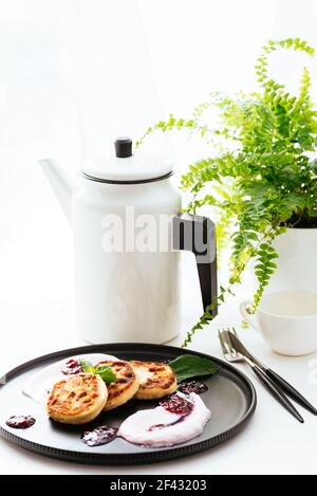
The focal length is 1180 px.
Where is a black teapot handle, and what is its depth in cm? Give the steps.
Position in the image: (202, 251)
Edges: (187, 214), (216, 315)
Size in the image = √((216 − 187)² + (315 − 214)²) = 105 px
True size ≈ 11.2 cm
Distance from the camera = focal length × true size / size in the image = 1180 × 11.2 / 105 = 125.9 cm
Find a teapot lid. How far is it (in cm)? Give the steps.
Position in the image: (127, 166)
Edges: (82, 167), (171, 165)
Size in the image = √((171 − 82)² + (167 − 165)²) = 89 px
True size ≈ 9.4 cm
Distance from the camera = focal length × true size / size in the image = 1180 × 9.4 / 89 = 124.6 cm
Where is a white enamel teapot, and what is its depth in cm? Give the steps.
Position in the image: (131, 245)
Edges: (116, 140), (152, 343)
Size in the image = √((152 − 116)² + (343 − 140)²) = 206 px
True size ≈ 22.0 cm
Distance from the camera = focal length × true size / size in the image = 1180 × 22.0 / 206 = 126.0 cm
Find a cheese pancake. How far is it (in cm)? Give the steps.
Position in the image: (77, 399)
Edges: (48, 412), (106, 386)
Size in the image = √((106 − 48)² + (412 − 386)²) = 64 px
True size ≈ 6.1 cm
Distance from the camera = focal length × true size / size in the image = 1180 × 6.1 / 64 = 112.5 cm
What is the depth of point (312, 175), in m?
1.293
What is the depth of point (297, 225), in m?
1.336
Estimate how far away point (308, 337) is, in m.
1.246
